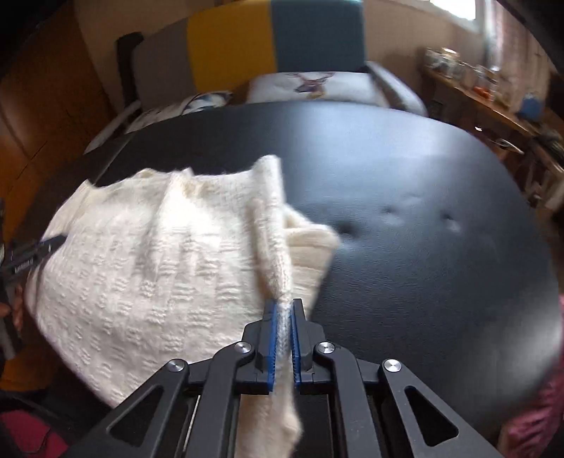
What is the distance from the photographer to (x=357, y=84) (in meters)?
0.510

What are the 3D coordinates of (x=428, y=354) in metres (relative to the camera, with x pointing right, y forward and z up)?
(0.105, 0.114, -0.076)

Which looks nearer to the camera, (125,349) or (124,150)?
(125,349)

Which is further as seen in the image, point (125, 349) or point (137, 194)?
point (137, 194)

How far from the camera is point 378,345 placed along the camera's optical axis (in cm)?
12.9

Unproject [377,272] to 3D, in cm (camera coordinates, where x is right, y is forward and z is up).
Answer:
(7.4, 15.4, -2.0)

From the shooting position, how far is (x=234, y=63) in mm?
660

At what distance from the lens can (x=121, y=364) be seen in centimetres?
11.0

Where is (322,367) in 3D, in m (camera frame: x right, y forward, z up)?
(0.015, 0.071, -0.045)

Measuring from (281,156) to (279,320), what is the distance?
7.54 inches

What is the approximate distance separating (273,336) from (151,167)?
34.1cm

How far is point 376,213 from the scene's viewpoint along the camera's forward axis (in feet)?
0.586

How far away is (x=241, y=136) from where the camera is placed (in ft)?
0.905

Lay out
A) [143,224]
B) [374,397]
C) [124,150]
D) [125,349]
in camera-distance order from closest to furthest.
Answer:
[374,397] → [125,349] → [143,224] → [124,150]

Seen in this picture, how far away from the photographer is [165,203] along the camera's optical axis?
171mm

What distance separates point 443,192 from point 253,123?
0.897 feet

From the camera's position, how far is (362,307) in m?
0.145

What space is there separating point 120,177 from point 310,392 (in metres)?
0.445

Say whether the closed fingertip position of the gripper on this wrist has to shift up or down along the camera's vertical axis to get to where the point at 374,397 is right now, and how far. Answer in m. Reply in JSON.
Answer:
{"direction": "down", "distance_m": 0.019}

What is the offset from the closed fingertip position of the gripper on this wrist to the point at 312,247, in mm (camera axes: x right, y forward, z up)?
(21, 20, 36)

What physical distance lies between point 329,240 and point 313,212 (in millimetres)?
47

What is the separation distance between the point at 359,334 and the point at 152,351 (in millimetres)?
142

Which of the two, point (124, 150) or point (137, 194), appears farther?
point (124, 150)

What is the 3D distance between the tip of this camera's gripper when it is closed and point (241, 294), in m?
0.026

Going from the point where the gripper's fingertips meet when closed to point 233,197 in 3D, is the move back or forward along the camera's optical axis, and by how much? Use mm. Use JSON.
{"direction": "forward", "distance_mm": 48}

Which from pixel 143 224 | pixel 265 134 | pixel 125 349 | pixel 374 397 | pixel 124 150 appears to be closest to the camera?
pixel 374 397

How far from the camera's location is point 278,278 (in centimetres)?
12.2
